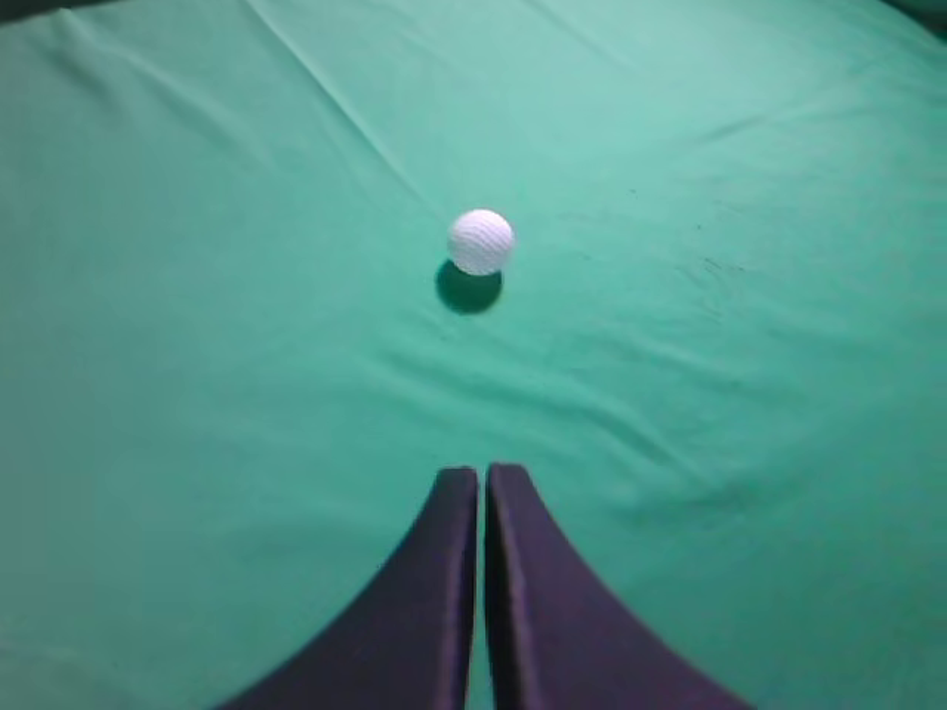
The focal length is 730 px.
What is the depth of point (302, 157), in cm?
49.3
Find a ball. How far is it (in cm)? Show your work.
Location: (481, 235)
Edges: (482, 209), (482, 275)
Apparent span = 275 - 209 = 66 px
Actual span ≈ 3.9 cm
Depth = focal length × actual span / apparent span = 730 × 3.9 / 66 = 43.1 cm
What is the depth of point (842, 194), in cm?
54.0
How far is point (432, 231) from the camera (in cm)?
46.8
